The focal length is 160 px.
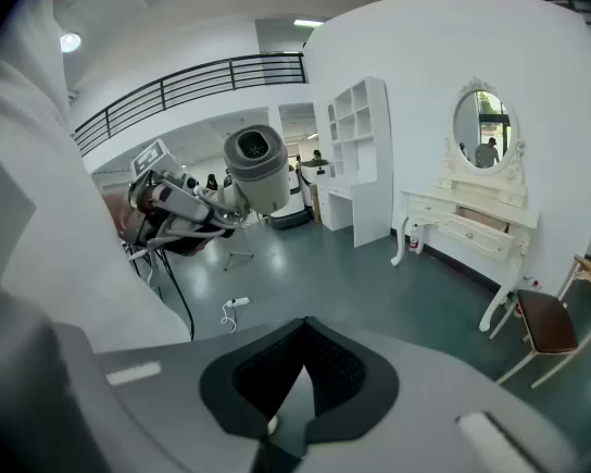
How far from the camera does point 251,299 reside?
1.516 m

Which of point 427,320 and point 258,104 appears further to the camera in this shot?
point 258,104

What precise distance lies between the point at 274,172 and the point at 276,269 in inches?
71.44

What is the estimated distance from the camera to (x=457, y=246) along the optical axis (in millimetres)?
1162

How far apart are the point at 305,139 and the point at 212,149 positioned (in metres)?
2.737

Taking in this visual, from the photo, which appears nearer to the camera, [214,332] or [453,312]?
[453,312]

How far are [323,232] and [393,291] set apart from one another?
4.907 feet

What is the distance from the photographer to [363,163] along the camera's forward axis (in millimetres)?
2082

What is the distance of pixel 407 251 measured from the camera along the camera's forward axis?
5.444 ft

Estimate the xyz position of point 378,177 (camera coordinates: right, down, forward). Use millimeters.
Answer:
(955, -691, 1728)

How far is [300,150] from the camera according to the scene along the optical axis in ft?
15.717

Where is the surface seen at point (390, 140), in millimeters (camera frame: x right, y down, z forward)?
(1083, -1125, 1594)

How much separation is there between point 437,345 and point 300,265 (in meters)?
1.481

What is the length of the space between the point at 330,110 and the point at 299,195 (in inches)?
58.82

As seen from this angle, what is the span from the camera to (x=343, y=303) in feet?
4.141

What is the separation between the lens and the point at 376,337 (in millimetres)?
70

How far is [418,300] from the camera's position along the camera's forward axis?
1.075m

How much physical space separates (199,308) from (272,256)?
1.090m

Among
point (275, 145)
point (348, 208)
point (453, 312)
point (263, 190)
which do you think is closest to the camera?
point (275, 145)

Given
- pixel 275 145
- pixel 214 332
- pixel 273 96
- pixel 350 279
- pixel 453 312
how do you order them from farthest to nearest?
pixel 273 96, pixel 350 279, pixel 214 332, pixel 453 312, pixel 275 145

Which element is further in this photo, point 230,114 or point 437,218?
point 230,114

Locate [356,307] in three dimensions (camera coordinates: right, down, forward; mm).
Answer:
(487, 565, 1196)

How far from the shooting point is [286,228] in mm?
3002
